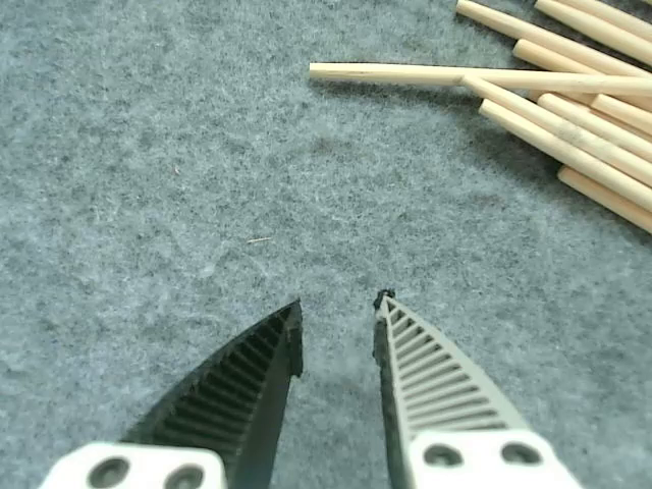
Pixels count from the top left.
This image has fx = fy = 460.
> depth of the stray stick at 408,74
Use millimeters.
147
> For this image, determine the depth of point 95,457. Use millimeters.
73
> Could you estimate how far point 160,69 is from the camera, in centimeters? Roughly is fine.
16
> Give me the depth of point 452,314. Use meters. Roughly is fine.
0.14
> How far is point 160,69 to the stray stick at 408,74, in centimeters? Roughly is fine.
8
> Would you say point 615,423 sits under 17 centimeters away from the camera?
yes
